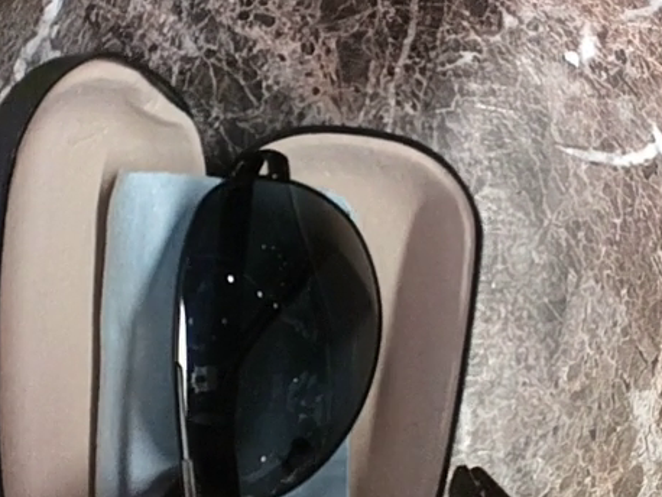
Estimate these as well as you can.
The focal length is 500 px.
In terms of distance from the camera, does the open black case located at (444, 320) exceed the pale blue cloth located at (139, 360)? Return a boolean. true
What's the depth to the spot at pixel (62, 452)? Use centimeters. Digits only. 7.2
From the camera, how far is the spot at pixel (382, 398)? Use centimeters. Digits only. 11.4
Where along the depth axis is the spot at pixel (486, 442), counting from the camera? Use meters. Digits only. 0.136
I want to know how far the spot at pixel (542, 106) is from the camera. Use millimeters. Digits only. 135
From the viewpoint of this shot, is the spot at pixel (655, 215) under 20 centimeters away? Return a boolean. true
